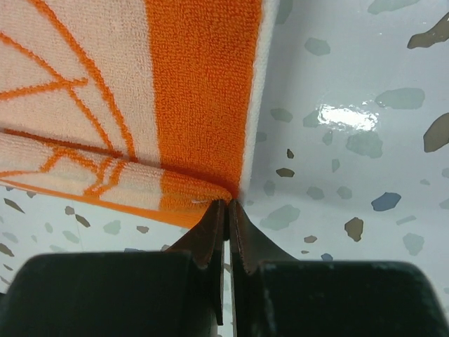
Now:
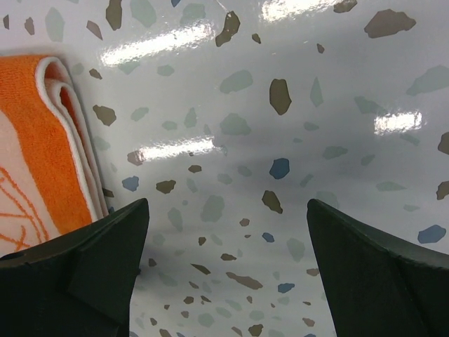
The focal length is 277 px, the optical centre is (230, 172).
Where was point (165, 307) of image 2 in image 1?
hidden
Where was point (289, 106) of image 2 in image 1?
[440, 147]
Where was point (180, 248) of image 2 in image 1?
hidden
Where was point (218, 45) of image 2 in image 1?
[410, 46]
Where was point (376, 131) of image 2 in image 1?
out of view
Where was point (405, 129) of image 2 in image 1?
out of view
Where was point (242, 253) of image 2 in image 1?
hidden
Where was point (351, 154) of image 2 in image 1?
out of view
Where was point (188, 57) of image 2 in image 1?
[360, 44]
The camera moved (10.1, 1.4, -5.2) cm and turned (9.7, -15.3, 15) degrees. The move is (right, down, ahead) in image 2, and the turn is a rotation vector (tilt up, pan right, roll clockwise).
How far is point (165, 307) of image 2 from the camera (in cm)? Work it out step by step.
Same point in image 1: hidden, so can't triangulate
Depth ~ 27.9 cm
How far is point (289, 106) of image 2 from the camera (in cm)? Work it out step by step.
Same point in image 1: (440, 147)
Lens distortion: small
Corrected for the turn = (440, 147) rotated by (-9.7, 15.3, -15) degrees = (570, 114)
Shift in x = 570 - 289 = 281 px
Pixels from centre = 570 - 230 = 340 px
Depth = (focal length * move right - pixels from centre * move ahead) / shift = (277 * 10.1 - 340 * (-5.2)) / 281 = (2797.7 - (-1768)) / 281 = 4565.7 / 281 = 16.2 cm
